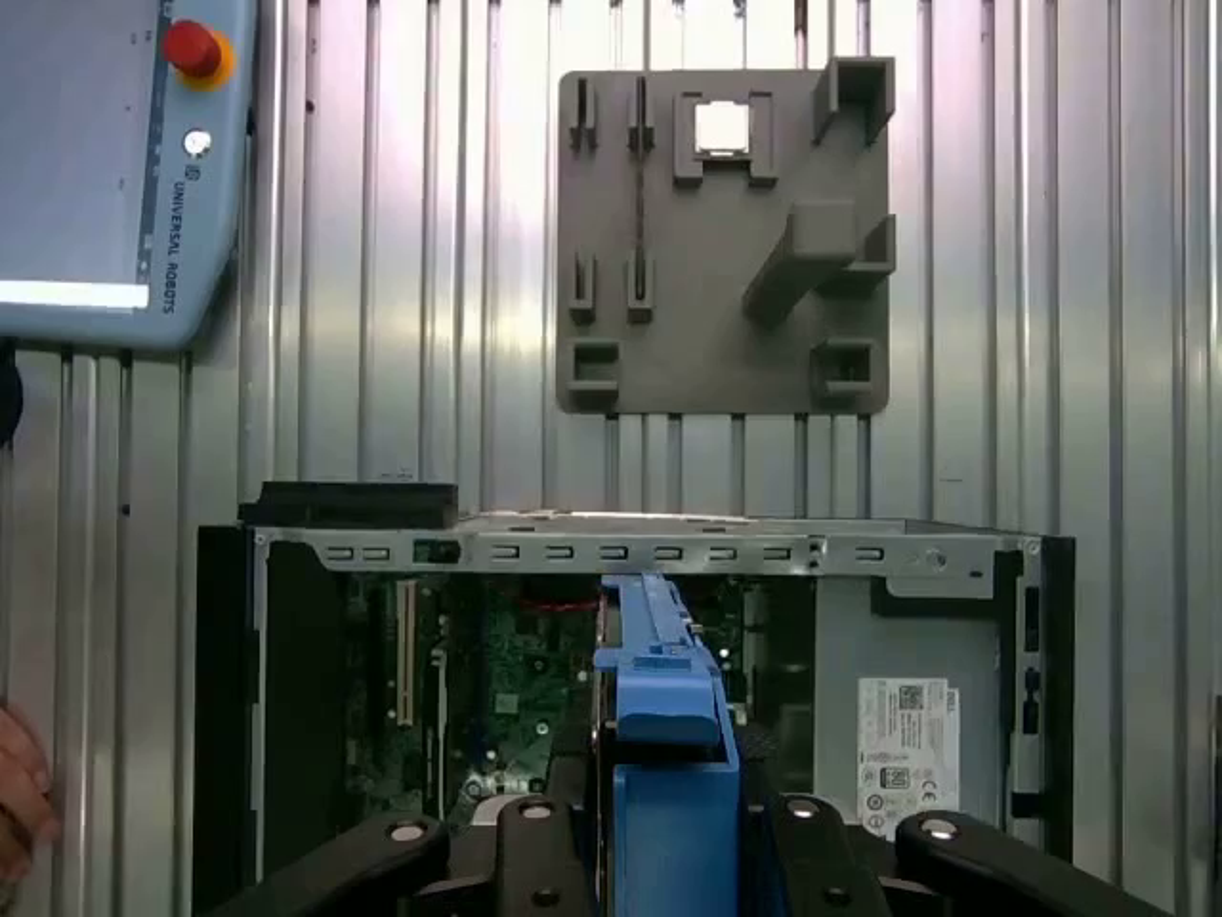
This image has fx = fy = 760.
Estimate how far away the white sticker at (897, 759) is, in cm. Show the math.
Physical span ≈ 4.2 cm
Opposite edges: (858, 759), (957, 759)
Span in pixels = 957 - 858 = 99 px
Distance from the camera = focal length × physical span / span in pixels = 760 × 4.2 / 99 = 32.2 cm
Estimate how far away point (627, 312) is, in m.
0.476
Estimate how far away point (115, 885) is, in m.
0.488
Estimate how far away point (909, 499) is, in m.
0.476
